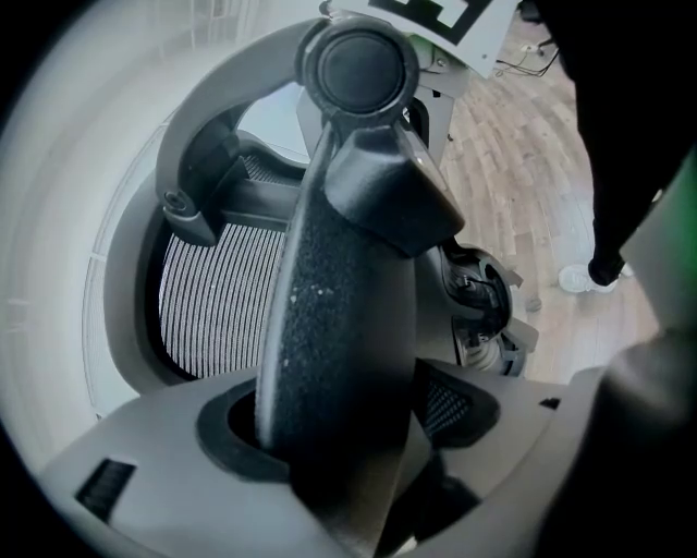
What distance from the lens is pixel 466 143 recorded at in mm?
932

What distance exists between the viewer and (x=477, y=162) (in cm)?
85.6

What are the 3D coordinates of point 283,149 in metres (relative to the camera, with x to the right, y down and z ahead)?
(-0.470, -0.926, 0.959)

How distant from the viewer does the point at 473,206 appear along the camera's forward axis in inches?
34.86

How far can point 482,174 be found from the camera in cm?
82.3

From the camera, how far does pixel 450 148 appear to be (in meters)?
1.081

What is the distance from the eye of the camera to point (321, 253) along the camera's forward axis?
73 mm

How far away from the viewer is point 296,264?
6.9 centimetres

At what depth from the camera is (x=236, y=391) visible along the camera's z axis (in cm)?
6.2

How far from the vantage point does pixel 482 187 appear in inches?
32.44

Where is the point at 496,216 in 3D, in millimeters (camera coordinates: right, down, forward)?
(865, -366, 744)
